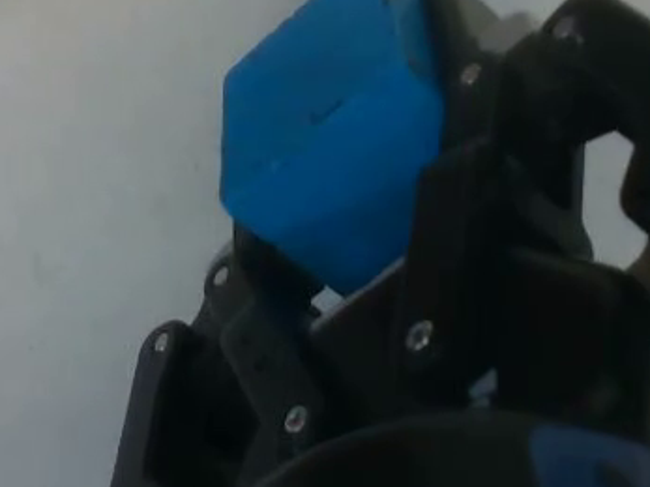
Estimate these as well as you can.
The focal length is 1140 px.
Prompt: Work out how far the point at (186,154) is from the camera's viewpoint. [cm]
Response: 40.4 cm, roughly.

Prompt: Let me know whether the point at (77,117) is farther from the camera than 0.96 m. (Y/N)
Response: N

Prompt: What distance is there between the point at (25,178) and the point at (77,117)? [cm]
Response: 3.5 cm

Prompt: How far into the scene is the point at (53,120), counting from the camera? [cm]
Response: 39.7 cm.

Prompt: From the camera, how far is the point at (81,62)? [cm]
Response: It's 38.3 cm away.

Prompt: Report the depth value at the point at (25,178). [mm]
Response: That's 413 mm.

